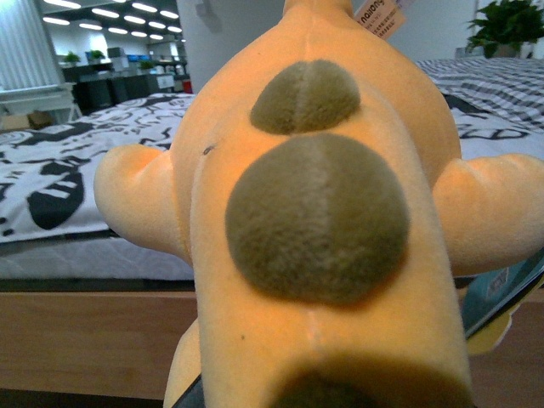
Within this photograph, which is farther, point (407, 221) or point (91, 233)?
point (91, 233)

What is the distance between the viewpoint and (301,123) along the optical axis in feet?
0.201

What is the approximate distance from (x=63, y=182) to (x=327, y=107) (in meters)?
0.458

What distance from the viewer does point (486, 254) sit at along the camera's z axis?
0.345 ft

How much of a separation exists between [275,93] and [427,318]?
0.049 m

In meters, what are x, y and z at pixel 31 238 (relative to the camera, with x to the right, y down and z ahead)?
(-0.279, 0.035, 0.389)

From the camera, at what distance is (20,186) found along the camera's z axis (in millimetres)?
430

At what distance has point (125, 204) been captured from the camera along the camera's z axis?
11.8 centimetres

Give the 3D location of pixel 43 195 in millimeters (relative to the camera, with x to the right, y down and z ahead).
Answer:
(-272, -14, 400)

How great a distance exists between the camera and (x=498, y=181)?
106 millimetres

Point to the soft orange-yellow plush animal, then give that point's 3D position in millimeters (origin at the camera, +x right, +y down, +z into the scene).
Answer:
(315,212), at (7, 1, 53)

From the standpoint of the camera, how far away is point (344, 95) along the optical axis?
0.064 m

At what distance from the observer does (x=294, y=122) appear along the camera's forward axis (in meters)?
0.061

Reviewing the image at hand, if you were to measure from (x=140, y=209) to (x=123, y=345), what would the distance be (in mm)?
48

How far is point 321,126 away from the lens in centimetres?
6.2

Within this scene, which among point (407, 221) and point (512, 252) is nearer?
point (407, 221)

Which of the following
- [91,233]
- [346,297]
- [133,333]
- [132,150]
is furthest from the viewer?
[91,233]

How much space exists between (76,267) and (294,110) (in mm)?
423
